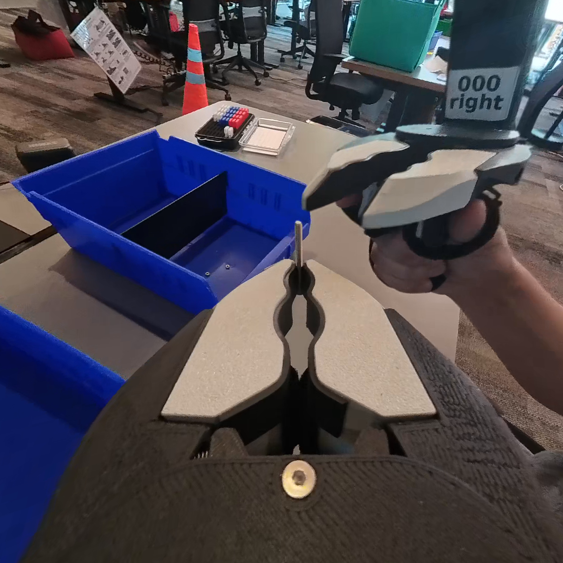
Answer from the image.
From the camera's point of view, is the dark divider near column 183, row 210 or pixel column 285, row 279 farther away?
dark divider near column 183, row 210
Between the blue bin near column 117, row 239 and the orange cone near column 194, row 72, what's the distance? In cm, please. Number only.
207.7
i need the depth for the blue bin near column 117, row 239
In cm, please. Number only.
30.3
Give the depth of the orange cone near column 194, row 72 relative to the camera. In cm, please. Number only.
187.8
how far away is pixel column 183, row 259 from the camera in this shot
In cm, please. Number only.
42.2
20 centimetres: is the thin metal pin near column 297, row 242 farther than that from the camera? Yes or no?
No
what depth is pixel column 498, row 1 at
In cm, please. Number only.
14.0
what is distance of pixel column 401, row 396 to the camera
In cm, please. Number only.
6.5
